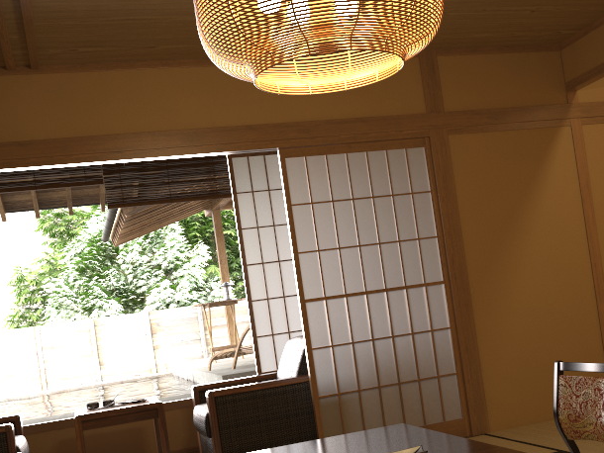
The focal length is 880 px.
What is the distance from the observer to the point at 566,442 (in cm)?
390

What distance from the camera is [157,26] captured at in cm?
469

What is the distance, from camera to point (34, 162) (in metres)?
5.02

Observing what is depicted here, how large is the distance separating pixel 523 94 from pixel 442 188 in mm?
895

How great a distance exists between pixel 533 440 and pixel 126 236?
7.27m

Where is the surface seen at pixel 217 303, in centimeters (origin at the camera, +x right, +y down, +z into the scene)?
(-101, 93, 1064)

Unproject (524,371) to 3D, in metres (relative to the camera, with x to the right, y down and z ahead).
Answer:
(1.45, 0.94, 5.59)

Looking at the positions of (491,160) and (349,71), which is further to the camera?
(491,160)

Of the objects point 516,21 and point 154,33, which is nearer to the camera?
point 154,33

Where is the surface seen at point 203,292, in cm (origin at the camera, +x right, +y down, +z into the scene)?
(-203, 137, 1835)

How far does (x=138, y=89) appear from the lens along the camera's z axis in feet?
17.1

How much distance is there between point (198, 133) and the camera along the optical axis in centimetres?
526

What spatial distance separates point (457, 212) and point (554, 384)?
6.15 ft

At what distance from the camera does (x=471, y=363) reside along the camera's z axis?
5.50 metres

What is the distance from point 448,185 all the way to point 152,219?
5548mm

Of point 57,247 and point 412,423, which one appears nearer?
point 412,423

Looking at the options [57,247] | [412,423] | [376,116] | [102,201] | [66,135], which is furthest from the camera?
[57,247]

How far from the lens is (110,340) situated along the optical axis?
12551mm

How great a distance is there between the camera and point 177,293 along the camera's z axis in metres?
16.6

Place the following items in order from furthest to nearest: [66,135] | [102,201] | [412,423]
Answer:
1. [412,423]
2. [102,201]
3. [66,135]

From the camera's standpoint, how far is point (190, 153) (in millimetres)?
5241

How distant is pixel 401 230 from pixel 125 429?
377 centimetres

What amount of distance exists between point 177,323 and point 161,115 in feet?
25.9
